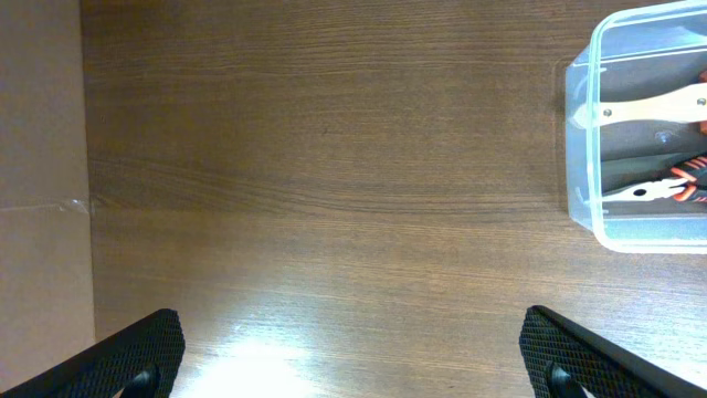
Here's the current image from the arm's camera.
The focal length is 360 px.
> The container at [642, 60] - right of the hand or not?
Yes.
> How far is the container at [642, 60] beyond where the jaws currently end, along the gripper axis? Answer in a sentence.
In the pointing direction, the distance still to close between the jaws and the container at [642, 60] is 30.4 centimeters.
